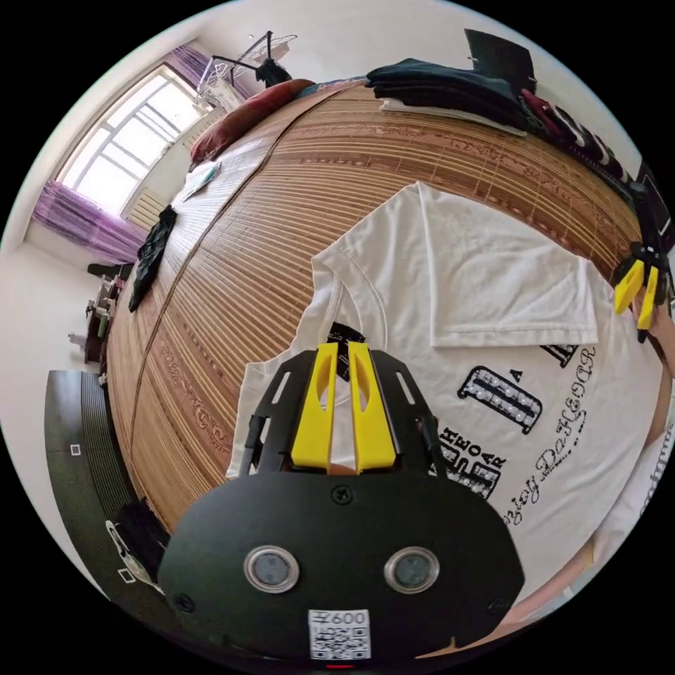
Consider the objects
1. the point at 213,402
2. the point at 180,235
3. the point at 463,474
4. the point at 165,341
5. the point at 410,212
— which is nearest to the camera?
the point at 463,474

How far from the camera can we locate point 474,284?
20.5 cm

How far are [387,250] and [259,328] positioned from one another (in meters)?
0.225

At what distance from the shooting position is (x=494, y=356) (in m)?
0.188

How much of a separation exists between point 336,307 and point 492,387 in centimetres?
21.5

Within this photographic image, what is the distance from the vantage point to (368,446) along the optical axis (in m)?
0.068

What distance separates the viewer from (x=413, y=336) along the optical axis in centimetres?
22.4

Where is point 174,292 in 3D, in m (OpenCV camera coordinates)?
(-0.462, -0.140, 0.431)

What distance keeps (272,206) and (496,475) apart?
1.956ft

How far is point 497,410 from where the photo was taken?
0.580ft

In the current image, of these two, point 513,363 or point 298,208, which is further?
point 298,208

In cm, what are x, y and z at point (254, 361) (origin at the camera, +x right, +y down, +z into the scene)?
(-13.3, 2.8, 29.4)

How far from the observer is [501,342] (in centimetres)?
18.4

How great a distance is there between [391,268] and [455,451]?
24.0cm

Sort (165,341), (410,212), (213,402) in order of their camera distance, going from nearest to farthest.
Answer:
(410,212) < (213,402) < (165,341)

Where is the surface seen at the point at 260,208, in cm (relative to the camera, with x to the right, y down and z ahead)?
(-17.9, -30.4, 36.8)

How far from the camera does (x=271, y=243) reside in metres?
0.329

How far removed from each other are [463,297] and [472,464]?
199 millimetres

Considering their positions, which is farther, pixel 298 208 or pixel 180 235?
pixel 180 235

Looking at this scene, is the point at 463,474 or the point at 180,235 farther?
the point at 180,235

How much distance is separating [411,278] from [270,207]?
34.5 centimetres

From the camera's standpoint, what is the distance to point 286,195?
34.8 centimetres

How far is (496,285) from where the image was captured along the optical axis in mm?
193
